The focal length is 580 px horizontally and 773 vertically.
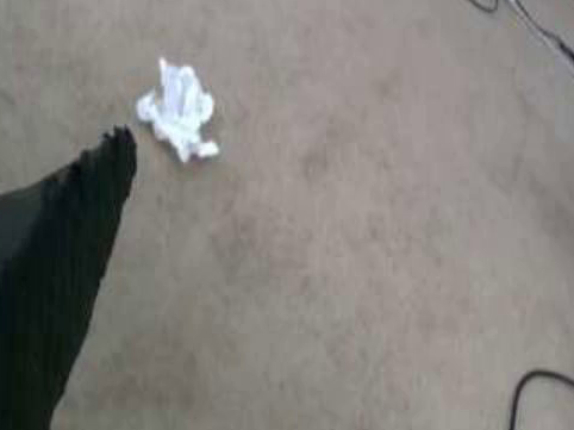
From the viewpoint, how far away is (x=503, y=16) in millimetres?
1699

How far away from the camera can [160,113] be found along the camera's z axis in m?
0.720

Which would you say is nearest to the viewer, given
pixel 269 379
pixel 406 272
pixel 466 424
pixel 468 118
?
pixel 269 379

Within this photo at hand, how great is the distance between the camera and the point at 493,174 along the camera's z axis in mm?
1093

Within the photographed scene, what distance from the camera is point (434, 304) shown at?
2.611 feet

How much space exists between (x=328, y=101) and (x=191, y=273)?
0.406m

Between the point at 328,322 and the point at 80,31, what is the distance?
1.399 ft

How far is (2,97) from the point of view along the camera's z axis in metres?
0.647

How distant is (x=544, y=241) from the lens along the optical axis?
1.045 metres

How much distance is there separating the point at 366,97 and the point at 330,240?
320 mm

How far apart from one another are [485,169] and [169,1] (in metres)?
0.623

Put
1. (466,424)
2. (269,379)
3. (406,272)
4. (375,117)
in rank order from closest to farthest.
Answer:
(269,379)
(466,424)
(406,272)
(375,117)

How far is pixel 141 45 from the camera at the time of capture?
80.4 centimetres

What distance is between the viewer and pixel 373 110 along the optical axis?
1.013 m

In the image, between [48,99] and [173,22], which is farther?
[173,22]

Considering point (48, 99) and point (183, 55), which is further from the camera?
point (183, 55)

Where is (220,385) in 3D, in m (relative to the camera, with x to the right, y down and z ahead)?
(-0.062, 0.123, 0.581)

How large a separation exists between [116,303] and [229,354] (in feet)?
0.385

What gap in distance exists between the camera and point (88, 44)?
75.7 centimetres

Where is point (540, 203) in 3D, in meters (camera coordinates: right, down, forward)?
(0.504, -0.018, 1.118)

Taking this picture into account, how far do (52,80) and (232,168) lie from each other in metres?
0.227

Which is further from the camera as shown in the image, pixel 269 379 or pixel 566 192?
pixel 566 192

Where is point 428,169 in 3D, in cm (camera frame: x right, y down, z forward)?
(24.6, -6.0, 98.7)
